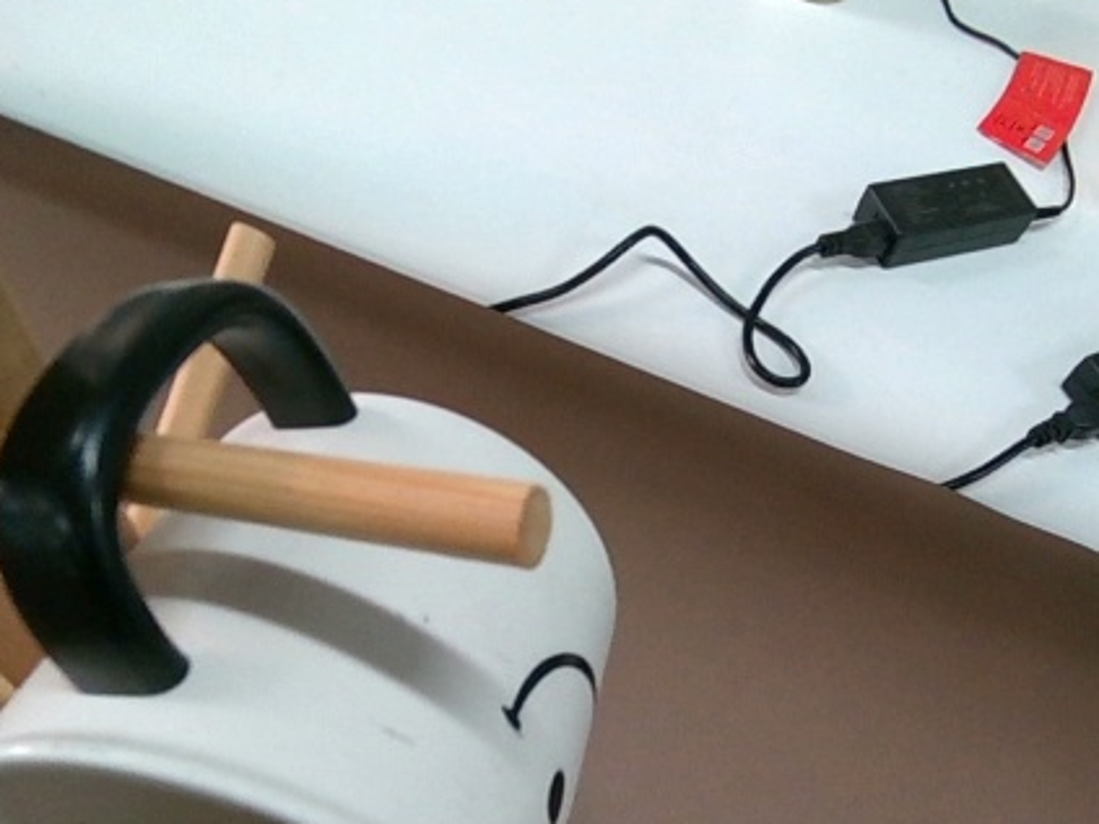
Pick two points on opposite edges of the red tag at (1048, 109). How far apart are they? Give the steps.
Physical size ≈ 5.4 cm
Edge pixels: (1009, 86), (1073, 124)
Size in the image = √((1073 - 1009)² + (124 - 86)²) = 74 px
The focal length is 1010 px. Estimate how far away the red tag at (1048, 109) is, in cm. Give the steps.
Depth = focal length · physical size / size in the image = 1010 · 5.4 / 74 = 73.7 cm
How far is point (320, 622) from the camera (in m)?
0.136
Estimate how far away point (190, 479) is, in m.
0.118
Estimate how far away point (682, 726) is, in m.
0.448
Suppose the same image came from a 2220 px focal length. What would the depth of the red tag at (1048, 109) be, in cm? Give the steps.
Depth = focal length · physical size / size in the image = 2220 · 5.4 / 74 = 162.0 cm
